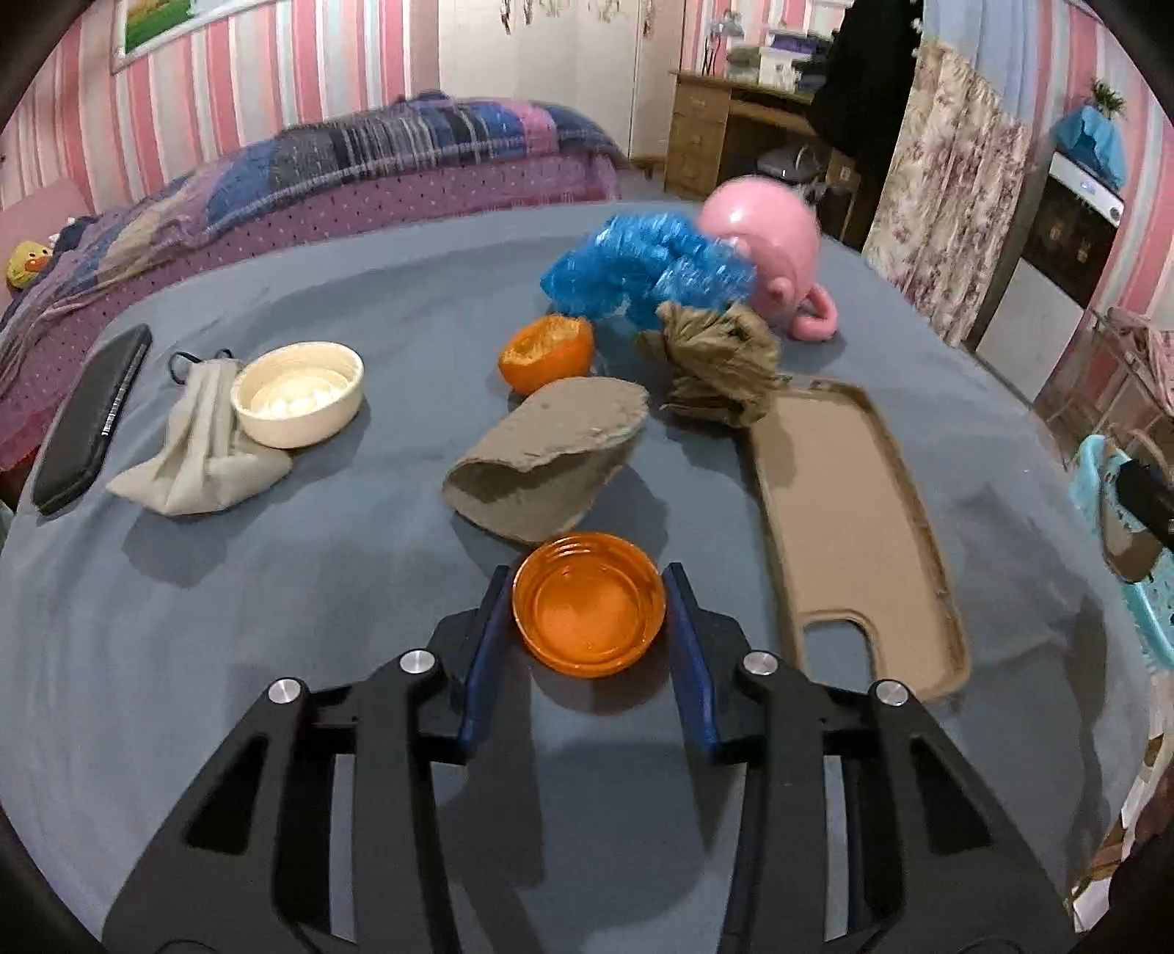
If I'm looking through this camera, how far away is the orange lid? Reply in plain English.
Depth: 116 millimeters.
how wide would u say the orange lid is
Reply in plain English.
I'd say 40 millimeters.
